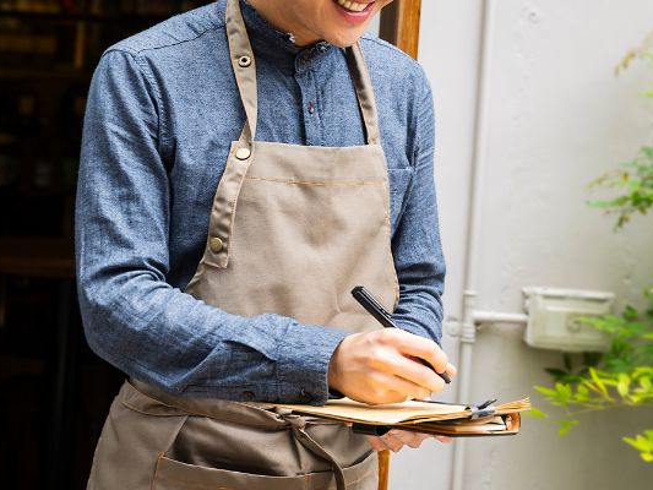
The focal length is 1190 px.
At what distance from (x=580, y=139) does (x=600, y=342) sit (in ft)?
1.61

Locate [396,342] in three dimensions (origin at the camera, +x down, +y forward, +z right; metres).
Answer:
(0.12, 1.41, 0.08)

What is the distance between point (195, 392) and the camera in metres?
1.51

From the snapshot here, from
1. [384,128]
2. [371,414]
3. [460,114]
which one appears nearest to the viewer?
[371,414]

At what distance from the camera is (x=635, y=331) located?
9.05 feet

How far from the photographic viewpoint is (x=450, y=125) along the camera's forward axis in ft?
9.16

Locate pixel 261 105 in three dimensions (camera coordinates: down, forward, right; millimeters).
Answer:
(-189, 1619, -88)

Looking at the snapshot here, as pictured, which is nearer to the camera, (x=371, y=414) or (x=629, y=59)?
(x=371, y=414)

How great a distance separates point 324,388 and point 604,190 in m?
1.59

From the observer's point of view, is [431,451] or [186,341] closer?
[186,341]

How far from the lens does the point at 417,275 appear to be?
176 centimetres

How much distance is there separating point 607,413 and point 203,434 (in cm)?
162

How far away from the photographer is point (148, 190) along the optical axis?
151 centimetres

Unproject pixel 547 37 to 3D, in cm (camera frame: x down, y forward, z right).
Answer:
(-49, 283, 52)

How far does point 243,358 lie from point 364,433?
0.57 feet

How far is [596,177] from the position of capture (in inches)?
113

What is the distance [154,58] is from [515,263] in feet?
4.90

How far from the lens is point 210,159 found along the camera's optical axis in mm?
1555

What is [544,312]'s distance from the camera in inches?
112

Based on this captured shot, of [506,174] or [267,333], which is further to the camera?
[506,174]

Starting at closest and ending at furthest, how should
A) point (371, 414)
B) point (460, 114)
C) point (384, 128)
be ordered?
1. point (371, 414)
2. point (384, 128)
3. point (460, 114)

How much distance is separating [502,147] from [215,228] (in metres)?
1.41

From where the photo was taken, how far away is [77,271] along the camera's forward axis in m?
1.54
